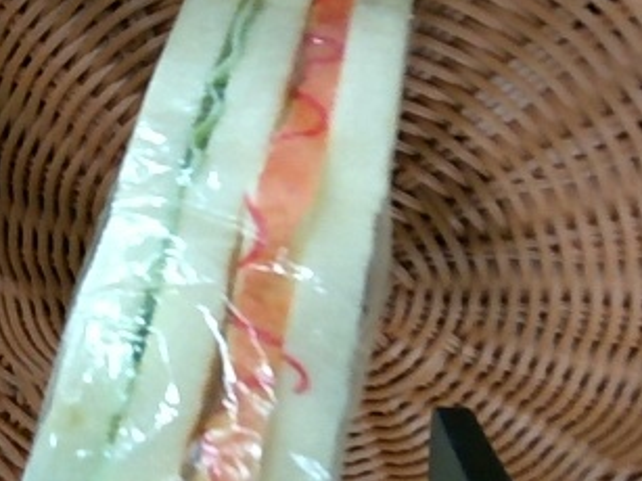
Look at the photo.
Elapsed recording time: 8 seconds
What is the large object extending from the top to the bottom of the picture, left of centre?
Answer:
It is a sandwich wrapped in clear plastic.
Is it more than 50 centimetres from the camera to pixel x=463, y=377?
Answer:
No.
What's the depth of the sandwich at x=220, y=318 in this frame?
Answer:
Approx. 14.3 centimetres.
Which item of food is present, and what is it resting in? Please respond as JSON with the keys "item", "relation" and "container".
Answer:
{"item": "wrapped sandwich", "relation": "in", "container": "woven basket"}
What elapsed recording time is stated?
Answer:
8 seconds
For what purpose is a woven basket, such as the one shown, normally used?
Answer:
It is normally used for holding, carrying or displaying items.
